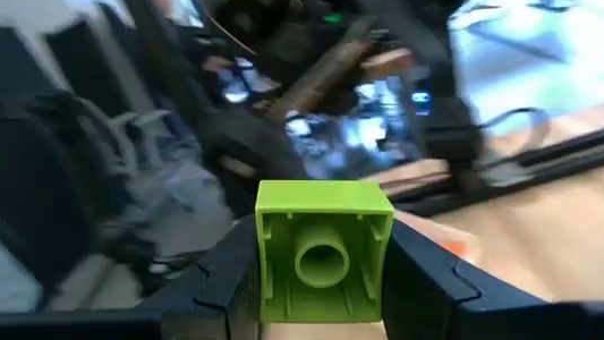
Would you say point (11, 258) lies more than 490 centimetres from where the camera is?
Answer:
no
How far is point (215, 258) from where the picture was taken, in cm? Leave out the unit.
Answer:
7.6
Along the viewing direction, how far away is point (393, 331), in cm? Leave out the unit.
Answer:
8.7
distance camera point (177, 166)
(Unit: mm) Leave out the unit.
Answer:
3473
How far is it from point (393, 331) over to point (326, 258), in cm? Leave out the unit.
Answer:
2.3
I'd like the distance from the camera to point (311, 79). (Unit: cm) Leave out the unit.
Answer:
22.9
